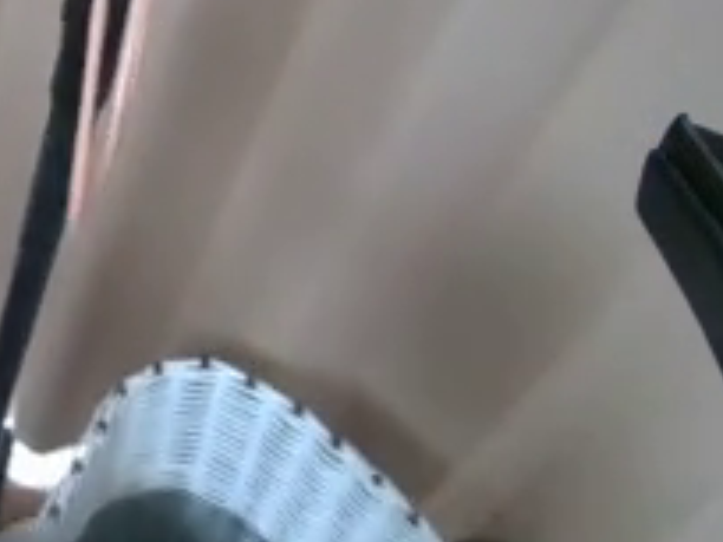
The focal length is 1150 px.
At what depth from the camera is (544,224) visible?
85.3cm

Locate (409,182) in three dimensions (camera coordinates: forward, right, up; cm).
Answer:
(82.1, 3.1, 6.2)

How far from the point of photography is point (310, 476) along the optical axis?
2.732 ft

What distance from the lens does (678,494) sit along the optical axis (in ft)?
3.49

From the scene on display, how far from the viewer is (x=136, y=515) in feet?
2.88

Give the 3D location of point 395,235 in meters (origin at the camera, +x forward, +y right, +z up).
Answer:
(0.869, 0.022, 0.026)

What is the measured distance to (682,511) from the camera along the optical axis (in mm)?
1080

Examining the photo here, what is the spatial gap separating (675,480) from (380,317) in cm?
30.0

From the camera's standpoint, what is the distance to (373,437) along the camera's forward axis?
111.4 centimetres

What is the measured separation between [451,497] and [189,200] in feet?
1.52

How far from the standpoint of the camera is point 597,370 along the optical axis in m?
0.98

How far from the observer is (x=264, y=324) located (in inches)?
38.67

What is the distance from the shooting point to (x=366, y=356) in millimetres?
998

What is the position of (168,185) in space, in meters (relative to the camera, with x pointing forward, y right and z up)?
(0.841, -0.142, 0.062)
